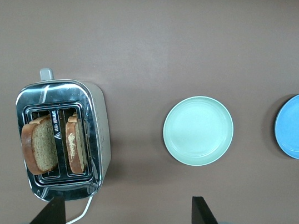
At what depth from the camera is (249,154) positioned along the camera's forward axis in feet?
2.11

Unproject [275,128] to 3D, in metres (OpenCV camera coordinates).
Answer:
(0.359, 0.049, 0.620)

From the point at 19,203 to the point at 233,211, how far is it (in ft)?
2.12

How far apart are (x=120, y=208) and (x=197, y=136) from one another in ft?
1.03

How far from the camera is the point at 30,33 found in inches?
22.20

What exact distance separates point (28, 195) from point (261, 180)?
0.70 metres

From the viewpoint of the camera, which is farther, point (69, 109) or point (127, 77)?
point (127, 77)

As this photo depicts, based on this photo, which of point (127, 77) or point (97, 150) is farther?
point (127, 77)

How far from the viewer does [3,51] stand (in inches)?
22.19

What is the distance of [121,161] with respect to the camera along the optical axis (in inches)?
24.31

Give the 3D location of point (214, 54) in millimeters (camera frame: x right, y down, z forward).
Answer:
(180, -160, 604)

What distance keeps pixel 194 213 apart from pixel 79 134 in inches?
12.69

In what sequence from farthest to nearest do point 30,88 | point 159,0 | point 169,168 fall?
point 169,168
point 159,0
point 30,88

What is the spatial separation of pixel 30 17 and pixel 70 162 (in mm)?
421

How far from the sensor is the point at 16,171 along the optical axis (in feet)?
1.96

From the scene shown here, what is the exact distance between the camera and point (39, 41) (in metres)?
0.57

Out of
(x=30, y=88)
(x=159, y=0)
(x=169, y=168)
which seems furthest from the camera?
(x=169, y=168)

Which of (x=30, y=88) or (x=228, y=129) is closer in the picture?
(x=30, y=88)

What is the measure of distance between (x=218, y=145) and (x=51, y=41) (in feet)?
1.79

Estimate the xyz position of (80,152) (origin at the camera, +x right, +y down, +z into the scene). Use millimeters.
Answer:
(-130, 76, 399)

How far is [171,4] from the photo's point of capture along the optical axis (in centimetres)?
58.3

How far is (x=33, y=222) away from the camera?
0.11m

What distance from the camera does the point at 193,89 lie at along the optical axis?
61.0cm
